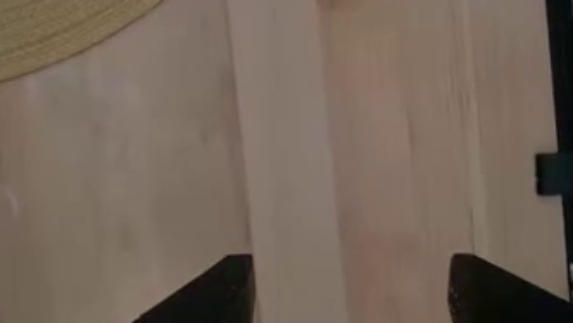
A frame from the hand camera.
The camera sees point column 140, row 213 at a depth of 25 cm.
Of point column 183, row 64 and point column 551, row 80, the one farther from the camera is point column 551, row 80.
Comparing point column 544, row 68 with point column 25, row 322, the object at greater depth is point column 544, row 68.
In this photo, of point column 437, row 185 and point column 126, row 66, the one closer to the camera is point column 126, row 66.
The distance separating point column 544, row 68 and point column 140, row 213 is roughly 24 cm.
